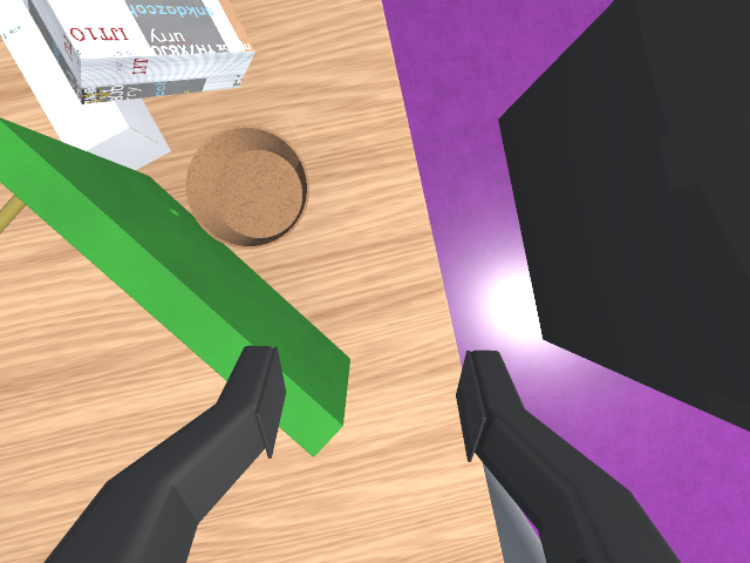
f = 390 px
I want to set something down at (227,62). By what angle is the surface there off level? 90 degrees
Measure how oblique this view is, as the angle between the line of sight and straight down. 4 degrees
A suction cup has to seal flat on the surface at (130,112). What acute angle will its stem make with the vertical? 90 degrees
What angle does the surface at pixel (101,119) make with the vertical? 90 degrees
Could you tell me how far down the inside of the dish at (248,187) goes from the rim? 2.8 centimetres
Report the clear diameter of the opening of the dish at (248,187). 8.2 centimetres
